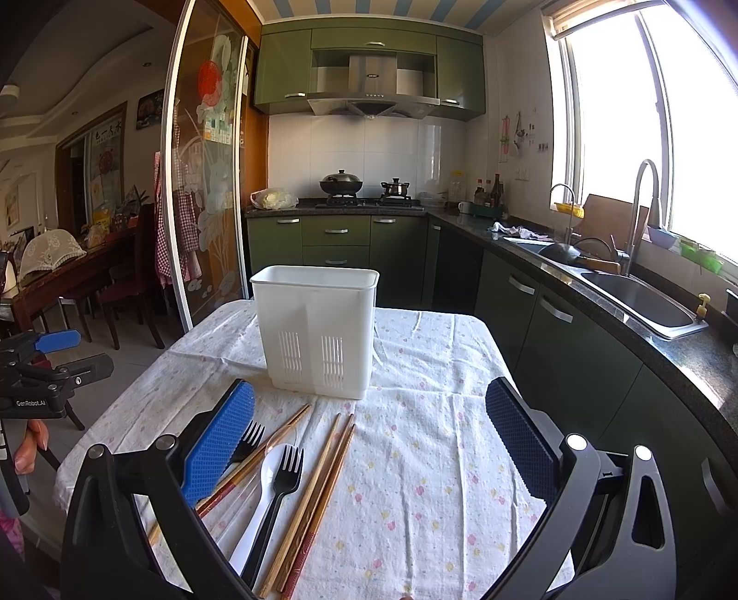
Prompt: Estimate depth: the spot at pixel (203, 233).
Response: 1.30 meters

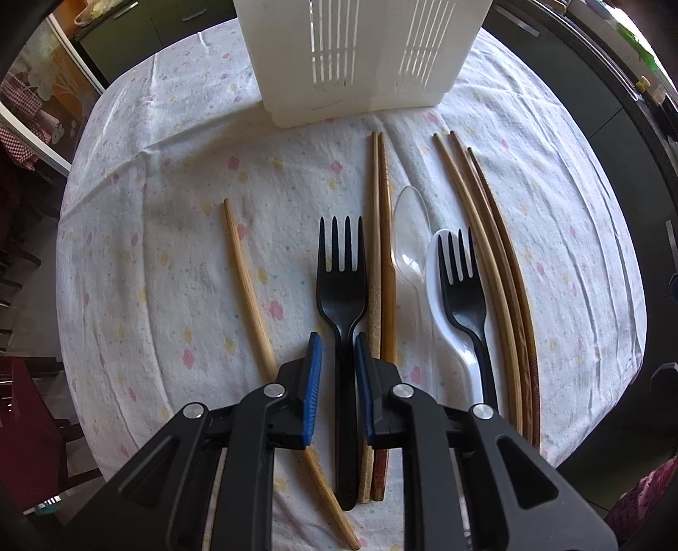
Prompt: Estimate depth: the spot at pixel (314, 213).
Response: 0.14 meters

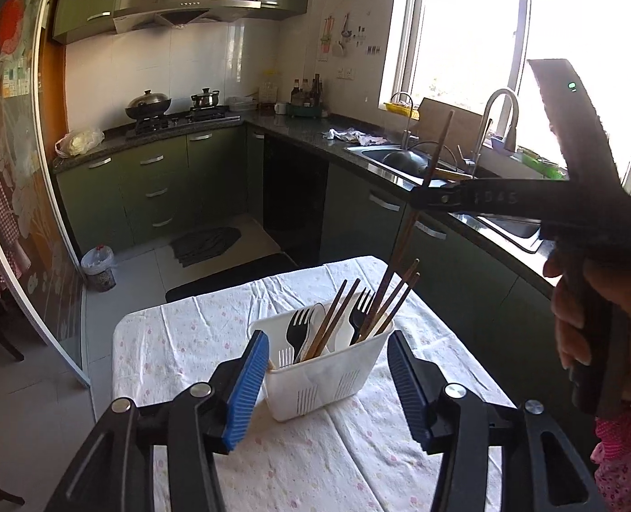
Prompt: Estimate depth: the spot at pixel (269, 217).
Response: 1.75 meters

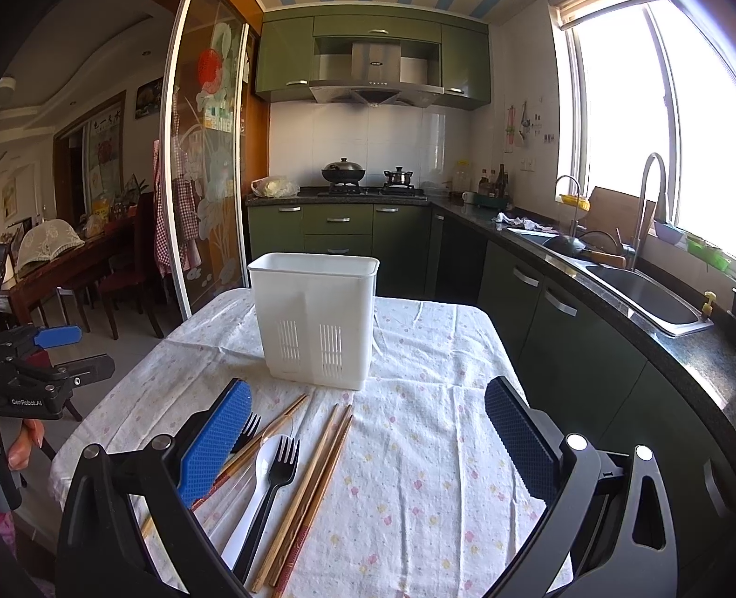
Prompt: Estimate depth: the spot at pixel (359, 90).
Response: 1.64 meters

